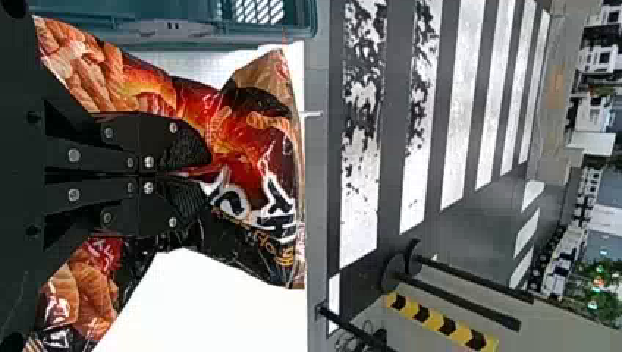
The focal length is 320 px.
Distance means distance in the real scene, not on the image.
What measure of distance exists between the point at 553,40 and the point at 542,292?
578.6 cm

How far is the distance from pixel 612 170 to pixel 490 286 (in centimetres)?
1247.6

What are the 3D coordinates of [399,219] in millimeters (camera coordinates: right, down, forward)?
(686, 348, 2465)

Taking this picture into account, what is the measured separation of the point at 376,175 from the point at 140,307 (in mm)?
1837

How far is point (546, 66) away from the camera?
16.488 ft

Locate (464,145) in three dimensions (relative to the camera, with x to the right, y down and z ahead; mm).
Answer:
(1524, -285, 3156)

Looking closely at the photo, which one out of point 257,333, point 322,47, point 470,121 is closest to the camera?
point 257,333

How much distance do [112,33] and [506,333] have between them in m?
2.65

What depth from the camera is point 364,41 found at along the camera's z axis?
1799mm

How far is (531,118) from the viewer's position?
5007 mm

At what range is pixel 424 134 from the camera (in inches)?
98.79

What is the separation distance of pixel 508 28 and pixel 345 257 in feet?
10.74

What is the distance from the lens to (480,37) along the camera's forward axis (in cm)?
298.2

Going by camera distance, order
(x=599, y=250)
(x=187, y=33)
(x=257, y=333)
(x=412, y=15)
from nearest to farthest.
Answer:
(x=187, y=33)
(x=257, y=333)
(x=412, y=15)
(x=599, y=250)

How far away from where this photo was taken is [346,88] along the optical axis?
1.77 meters

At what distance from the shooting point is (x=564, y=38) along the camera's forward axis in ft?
17.22

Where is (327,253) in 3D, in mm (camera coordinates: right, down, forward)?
(99, 465, 1884)

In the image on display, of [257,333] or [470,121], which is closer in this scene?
[257,333]

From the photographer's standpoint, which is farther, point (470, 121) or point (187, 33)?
point (470, 121)

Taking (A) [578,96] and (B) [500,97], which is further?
(A) [578,96]

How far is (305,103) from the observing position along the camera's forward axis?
156.5 cm

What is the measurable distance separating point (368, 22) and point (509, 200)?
4374 mm

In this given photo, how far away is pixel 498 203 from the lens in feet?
14.59
